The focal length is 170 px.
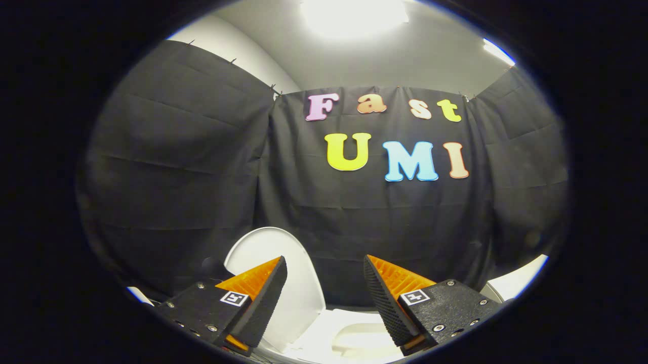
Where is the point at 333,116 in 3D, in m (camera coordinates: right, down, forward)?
(0.040, -0.637, 1.157)

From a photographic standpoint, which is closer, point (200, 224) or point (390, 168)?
point (200, 224)

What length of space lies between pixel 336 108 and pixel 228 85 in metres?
0.871

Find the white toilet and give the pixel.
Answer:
(324,335)

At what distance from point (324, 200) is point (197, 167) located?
792 mm

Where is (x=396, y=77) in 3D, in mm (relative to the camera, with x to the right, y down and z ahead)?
(989, -1863, 1727)

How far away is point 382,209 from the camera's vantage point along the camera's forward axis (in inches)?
36.97

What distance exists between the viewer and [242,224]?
3.110 ft

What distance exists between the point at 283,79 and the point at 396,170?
2.255 meters

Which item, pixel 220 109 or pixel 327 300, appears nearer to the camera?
pixel 220 109

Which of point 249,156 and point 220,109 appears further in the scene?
point 249,156

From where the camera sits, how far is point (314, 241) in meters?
0.982

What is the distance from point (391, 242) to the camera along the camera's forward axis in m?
0.887

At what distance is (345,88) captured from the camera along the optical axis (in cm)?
120.1

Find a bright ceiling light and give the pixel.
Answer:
[354,15]

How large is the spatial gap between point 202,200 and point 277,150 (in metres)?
0.654

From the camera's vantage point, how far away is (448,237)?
81.3 cm

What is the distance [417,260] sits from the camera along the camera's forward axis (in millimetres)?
832

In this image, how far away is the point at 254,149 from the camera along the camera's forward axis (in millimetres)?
1092
